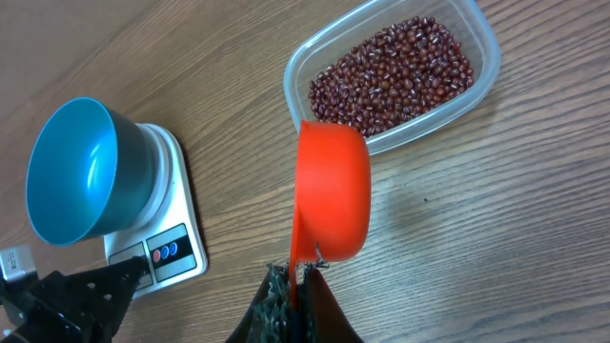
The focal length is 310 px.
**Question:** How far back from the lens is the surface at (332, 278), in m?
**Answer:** 0.302 m

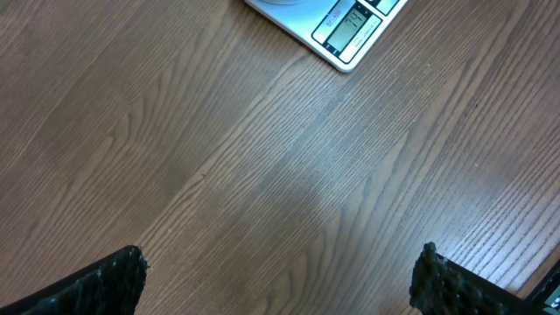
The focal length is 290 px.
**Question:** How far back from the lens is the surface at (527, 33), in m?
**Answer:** 0.322 m

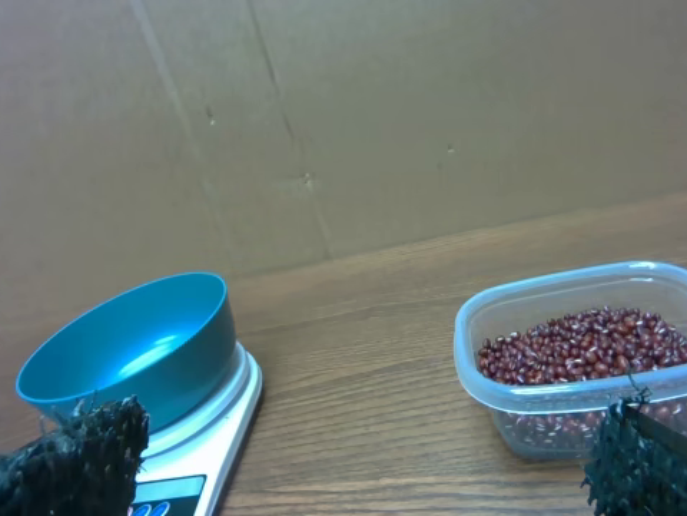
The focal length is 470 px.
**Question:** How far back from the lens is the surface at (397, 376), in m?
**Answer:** 0.396 m

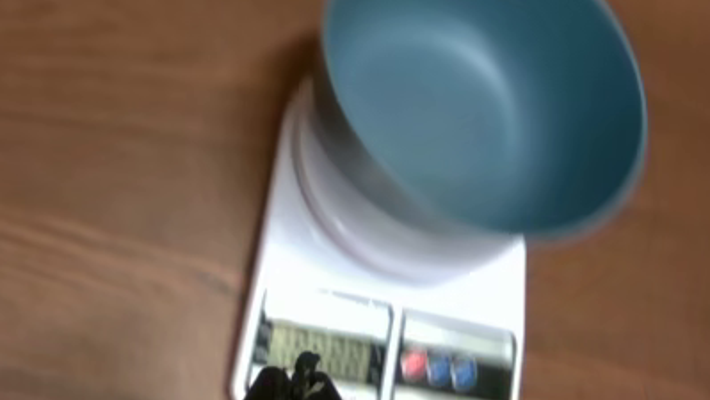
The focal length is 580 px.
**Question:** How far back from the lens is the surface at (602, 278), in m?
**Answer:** 0.387 m

